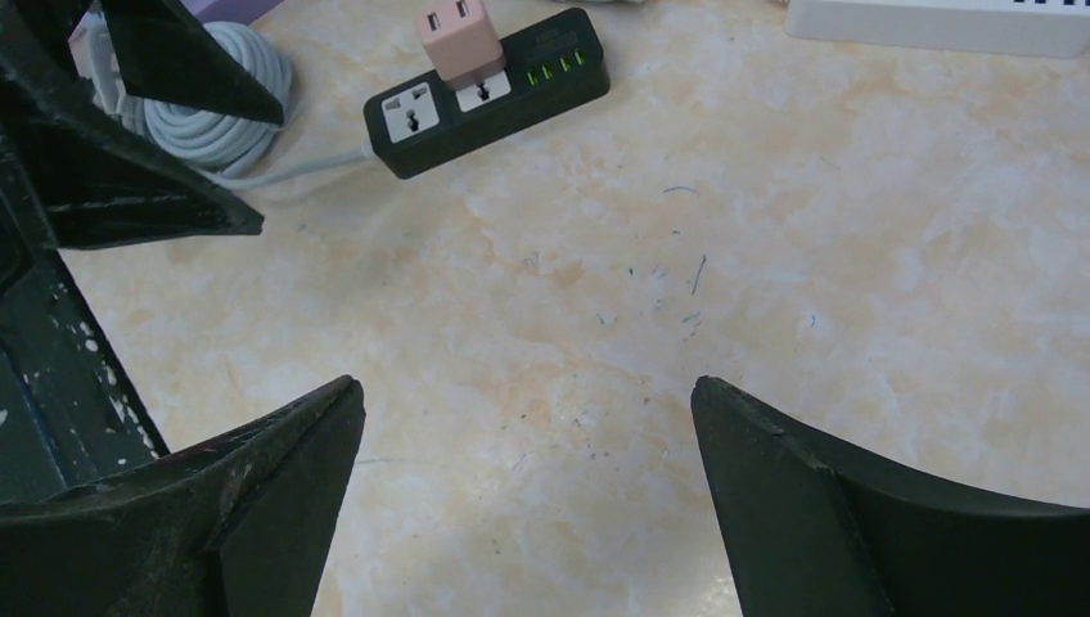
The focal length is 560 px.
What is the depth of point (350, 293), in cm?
37.1
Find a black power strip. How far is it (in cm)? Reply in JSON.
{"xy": [444, 122], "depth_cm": 34.9}
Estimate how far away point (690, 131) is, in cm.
34.5
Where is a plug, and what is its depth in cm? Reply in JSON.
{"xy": [455, 28], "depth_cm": 30.7}
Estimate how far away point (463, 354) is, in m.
0.343
